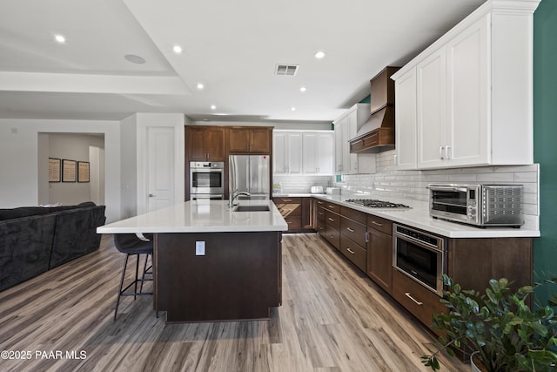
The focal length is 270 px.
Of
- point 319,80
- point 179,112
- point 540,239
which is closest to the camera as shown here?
point 540,239

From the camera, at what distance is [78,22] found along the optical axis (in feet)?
8.66

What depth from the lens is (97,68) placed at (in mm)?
3799

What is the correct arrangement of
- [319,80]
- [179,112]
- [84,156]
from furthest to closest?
[84,156], [179,112], [319,80]

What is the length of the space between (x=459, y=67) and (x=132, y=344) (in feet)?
10.8

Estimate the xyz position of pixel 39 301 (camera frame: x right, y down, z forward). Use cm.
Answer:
(-238, 115, 264)

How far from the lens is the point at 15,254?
9.78 ft

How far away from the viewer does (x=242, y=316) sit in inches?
85.8

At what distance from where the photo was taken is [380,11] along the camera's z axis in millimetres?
2205

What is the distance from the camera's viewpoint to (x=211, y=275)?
2.15 metres

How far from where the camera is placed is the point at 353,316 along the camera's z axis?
2.37 metres

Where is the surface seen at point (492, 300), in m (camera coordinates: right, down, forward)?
(0.86, 0.46, 1.07)

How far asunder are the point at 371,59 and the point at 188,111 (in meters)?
3.76

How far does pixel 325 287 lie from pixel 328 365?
4.23 ft

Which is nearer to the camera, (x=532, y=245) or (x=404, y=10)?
(x=532, y=245)

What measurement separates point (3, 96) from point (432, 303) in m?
6.53

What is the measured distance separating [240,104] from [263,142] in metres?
1.04

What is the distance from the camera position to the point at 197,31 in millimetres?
2506

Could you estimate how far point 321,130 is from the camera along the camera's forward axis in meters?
6.45

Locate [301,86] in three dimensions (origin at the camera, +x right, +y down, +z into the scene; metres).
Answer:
(0.35, -1.50, 4.01)

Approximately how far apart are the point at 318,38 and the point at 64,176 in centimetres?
797

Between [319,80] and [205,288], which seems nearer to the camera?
[205,288]

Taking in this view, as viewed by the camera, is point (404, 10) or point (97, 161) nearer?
point (404, 10)
